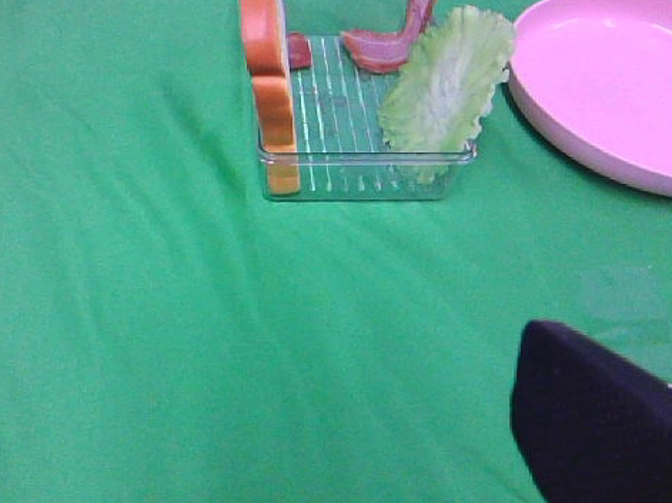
Is the bread near <267, 66> located at the right of the gripper, in this picture?
Yep.
I'd like to know the vertical offset, gripper frame, from my fingers' line to the bread near <267, 66>. [centimetres]
0.1 cm up.
Ignoring left-right and up-down, how far ahead of the fingers along the approach axis is the bread near <267, 66>, in centimetres?
27.2 cm.
